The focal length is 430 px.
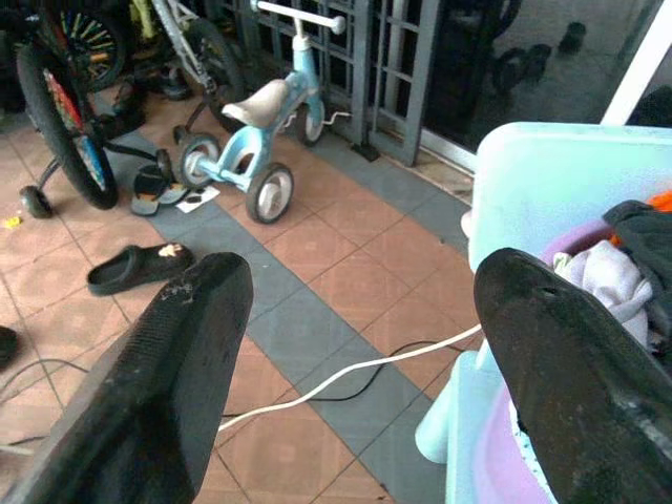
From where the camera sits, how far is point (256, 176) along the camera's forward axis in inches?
42.95

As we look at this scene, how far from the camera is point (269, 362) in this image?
925 mm

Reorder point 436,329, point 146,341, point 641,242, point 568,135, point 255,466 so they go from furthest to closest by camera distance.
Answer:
point 436,329
point 255,466
point 568,135
point 641,242
point 146,341

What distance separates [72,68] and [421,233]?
1.078 meters

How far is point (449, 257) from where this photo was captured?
1.101 metres

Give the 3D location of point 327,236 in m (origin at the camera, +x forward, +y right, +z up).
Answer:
(1.151, -0.030, 0.041)

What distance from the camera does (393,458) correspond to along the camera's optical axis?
2.621 feet

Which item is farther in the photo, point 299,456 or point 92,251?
point 92,251

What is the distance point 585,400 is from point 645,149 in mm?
370

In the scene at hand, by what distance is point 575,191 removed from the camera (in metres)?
0.374

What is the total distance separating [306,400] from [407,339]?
26.1cm

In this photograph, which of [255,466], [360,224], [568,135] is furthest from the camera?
[360,224]

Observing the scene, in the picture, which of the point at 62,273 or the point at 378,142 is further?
the point at 378,142

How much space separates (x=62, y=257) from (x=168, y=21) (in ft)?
2.775

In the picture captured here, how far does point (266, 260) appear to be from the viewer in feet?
3.615

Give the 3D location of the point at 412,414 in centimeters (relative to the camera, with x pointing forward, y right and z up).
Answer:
(85.1, 14.9, -32.6)

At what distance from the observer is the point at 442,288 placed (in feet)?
3.420

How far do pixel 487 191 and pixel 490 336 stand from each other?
1.062ft

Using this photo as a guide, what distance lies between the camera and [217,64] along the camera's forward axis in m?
1.314

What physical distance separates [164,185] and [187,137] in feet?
0.535

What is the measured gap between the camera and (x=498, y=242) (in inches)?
16.67

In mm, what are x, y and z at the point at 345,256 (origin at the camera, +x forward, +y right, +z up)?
(1107, 20, -12)

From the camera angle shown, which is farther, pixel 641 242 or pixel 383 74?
pixel 383 74
